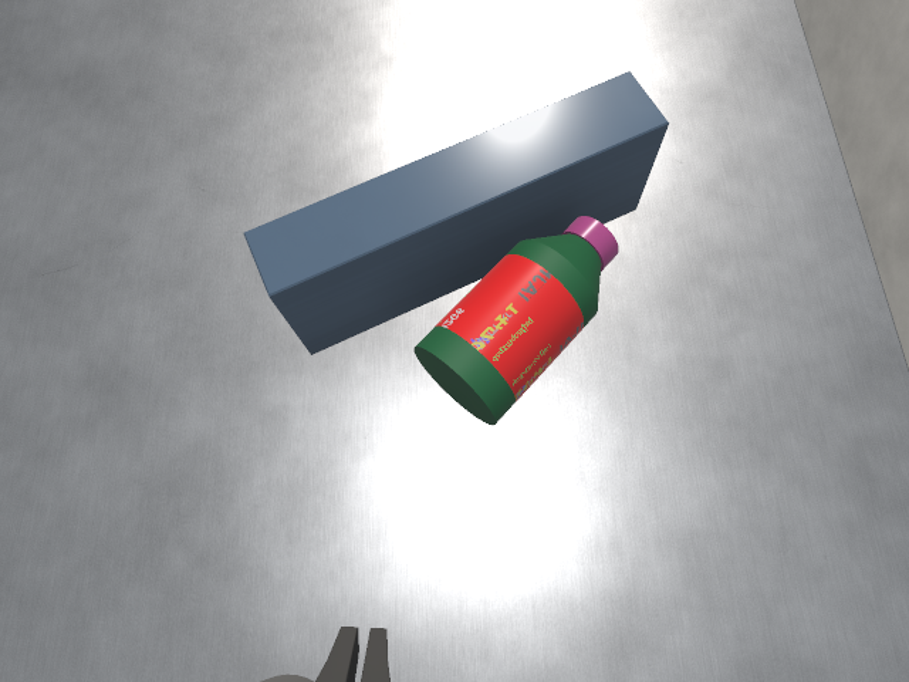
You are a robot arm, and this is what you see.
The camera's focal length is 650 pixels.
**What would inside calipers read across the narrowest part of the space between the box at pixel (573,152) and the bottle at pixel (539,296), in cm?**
0.4

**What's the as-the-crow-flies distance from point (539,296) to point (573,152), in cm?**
7.3

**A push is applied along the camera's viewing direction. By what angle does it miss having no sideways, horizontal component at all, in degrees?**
22

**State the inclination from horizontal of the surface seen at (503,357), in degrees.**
29

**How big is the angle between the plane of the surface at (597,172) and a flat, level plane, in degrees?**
90

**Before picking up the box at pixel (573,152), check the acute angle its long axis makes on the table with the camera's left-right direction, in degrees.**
25

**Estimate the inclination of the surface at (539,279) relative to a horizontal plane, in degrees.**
1

